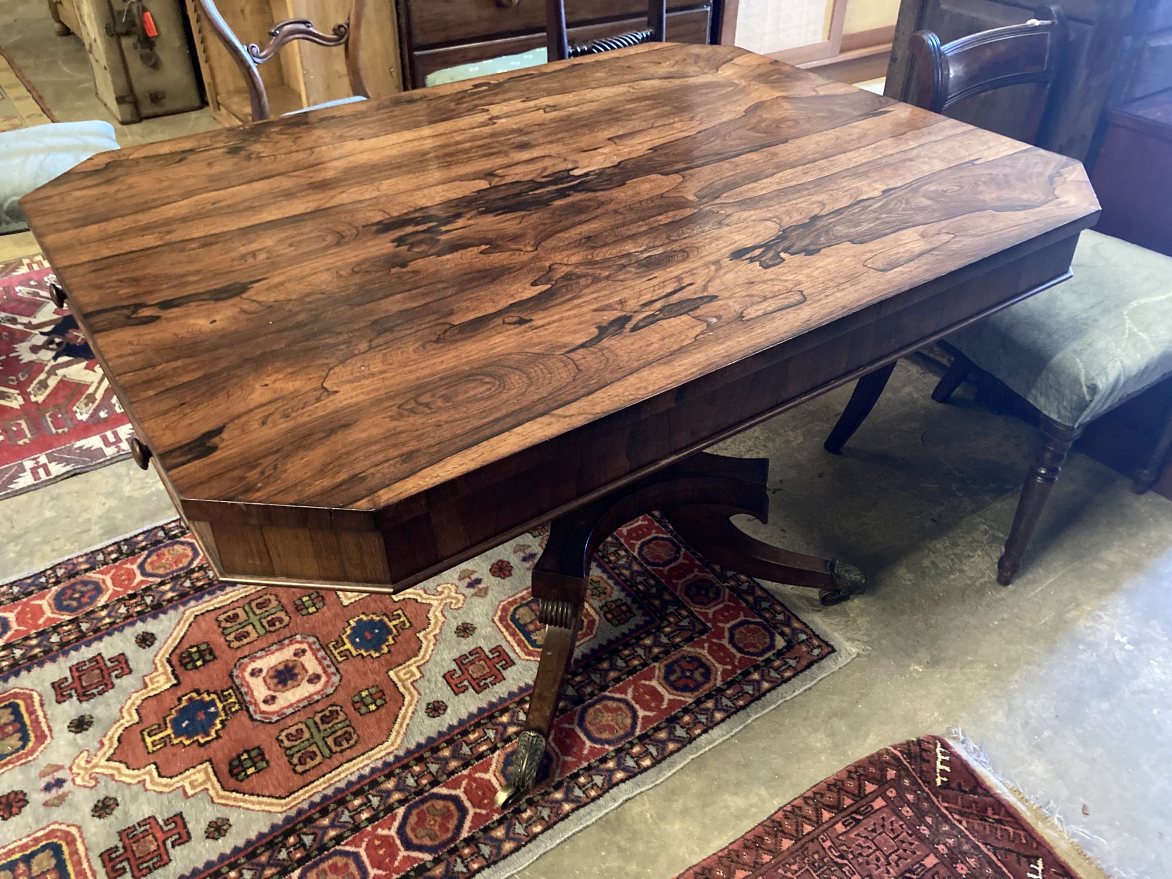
est. length of the rosewood centre table: 1.18 meters
